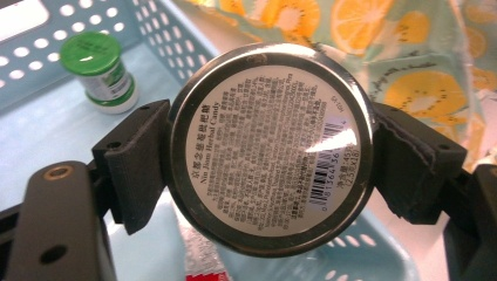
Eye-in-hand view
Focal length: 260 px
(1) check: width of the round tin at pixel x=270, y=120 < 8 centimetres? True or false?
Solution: true
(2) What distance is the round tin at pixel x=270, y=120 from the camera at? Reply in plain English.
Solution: The camera depth at the round tin at pixel x=270, y=120 is 7.2 centimetres.
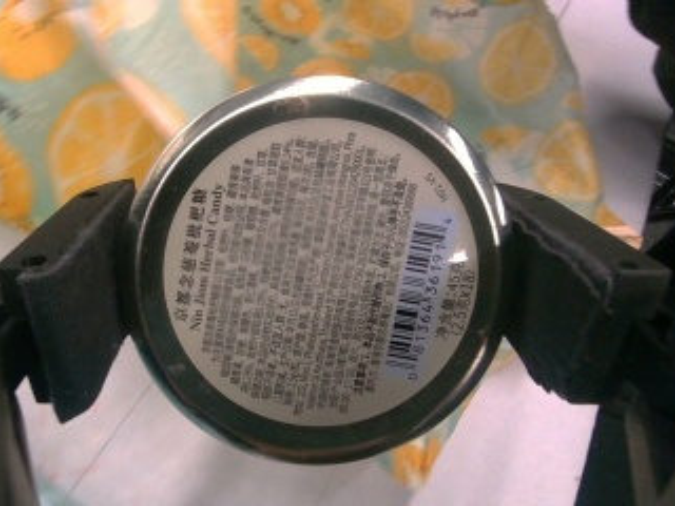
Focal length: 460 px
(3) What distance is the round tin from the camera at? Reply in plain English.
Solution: The camera depth at the round tin is 7.1 centimetres.
